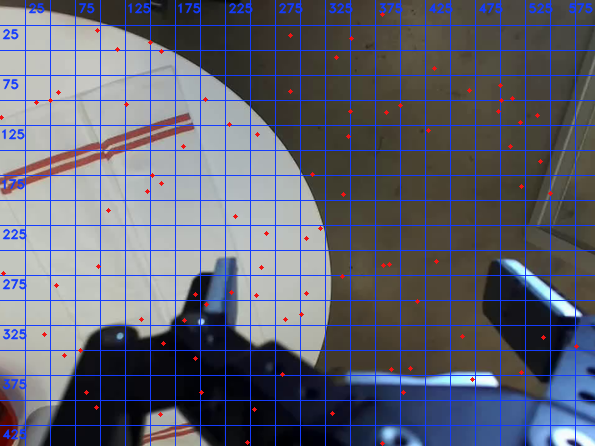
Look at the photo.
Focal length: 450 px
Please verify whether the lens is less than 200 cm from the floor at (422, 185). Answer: yes
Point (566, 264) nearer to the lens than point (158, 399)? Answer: no
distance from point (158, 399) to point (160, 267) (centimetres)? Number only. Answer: 60.3
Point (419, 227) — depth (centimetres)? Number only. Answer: 165.2
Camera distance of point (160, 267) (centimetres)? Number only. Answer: 68.7
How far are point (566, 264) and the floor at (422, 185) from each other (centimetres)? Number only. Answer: 75.9
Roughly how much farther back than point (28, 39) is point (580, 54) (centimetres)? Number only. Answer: 104.6
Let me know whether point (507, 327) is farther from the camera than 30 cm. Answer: no
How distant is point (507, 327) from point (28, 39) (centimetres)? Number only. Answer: 62.0
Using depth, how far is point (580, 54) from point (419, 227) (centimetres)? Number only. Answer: 78.4
